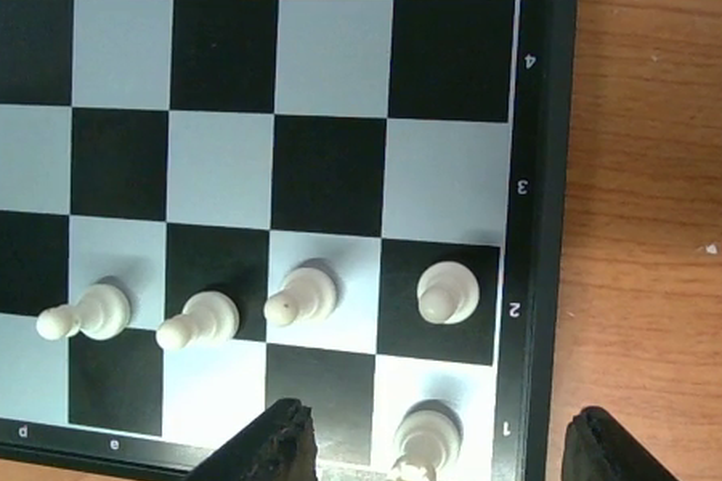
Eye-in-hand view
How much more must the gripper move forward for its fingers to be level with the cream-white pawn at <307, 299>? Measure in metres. 0.062 m
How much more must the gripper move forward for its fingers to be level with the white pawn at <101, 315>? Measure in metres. 0.071 m
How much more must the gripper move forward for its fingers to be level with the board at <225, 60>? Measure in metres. 0.103 m
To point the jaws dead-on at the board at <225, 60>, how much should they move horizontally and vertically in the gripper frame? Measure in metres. left: 0.062 m; up: 0.031 m
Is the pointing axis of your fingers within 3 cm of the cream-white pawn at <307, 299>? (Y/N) N
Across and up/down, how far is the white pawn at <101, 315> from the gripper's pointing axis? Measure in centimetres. left: 9.6 cm; down: 3.2 cm
